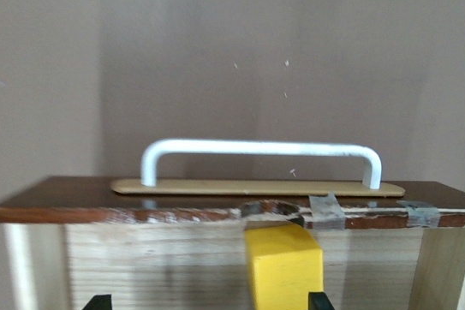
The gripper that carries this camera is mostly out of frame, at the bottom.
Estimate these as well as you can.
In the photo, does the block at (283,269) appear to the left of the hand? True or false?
False.
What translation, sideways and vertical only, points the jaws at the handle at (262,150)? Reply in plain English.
Adjust 3.1 cm to the right and 7.1 cm up.
